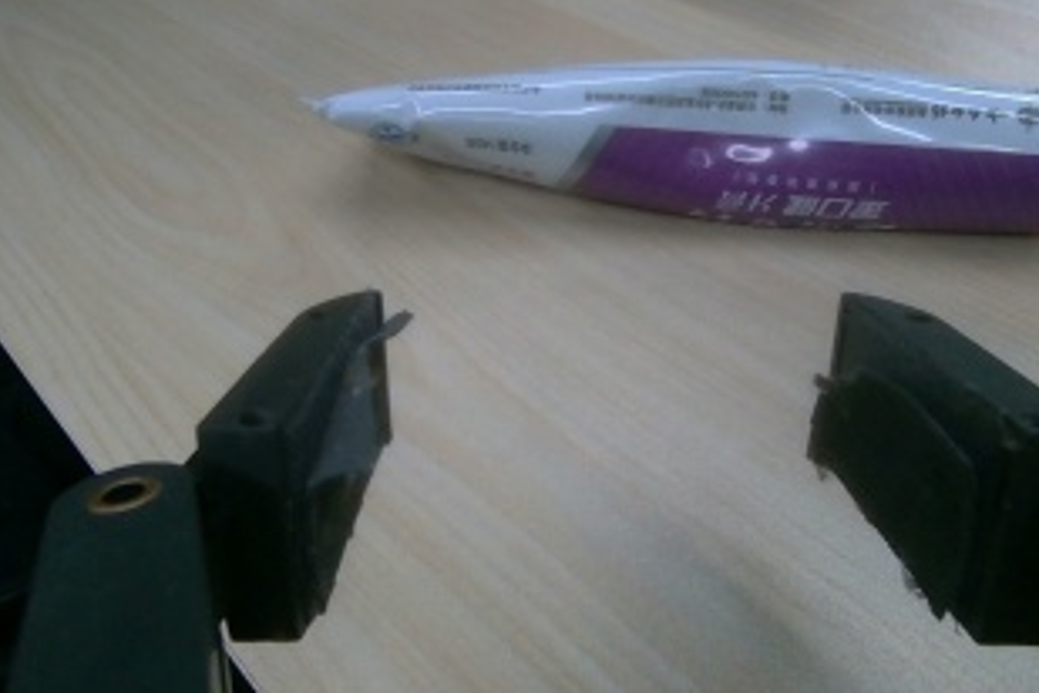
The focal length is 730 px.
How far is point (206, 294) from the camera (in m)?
0.192
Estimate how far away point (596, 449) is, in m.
0.152
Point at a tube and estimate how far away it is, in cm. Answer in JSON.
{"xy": [771, 146], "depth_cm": 16.5}
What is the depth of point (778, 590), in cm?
13.1
